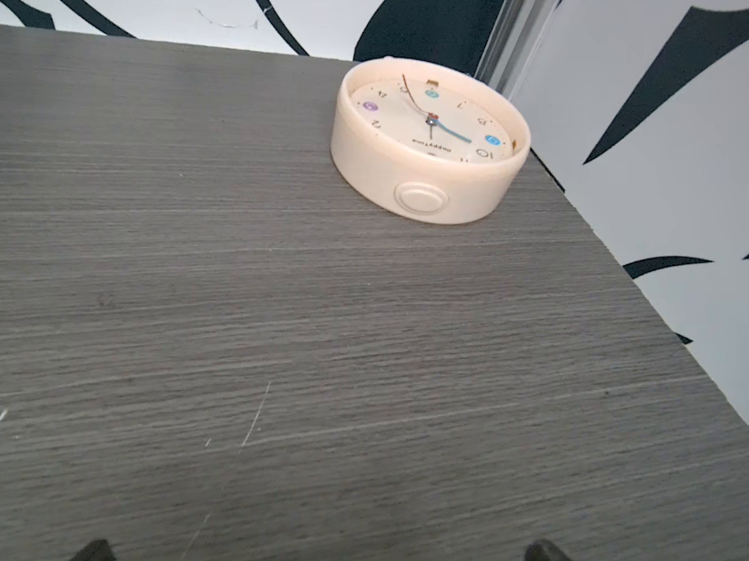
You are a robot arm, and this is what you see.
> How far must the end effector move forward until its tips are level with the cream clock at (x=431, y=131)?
21.9 centimetres
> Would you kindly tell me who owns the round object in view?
Can't tell from the photo
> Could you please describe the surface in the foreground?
A grey, wood-grain surface with light scratches
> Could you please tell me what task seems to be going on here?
Possibly approaching or picking up a clock
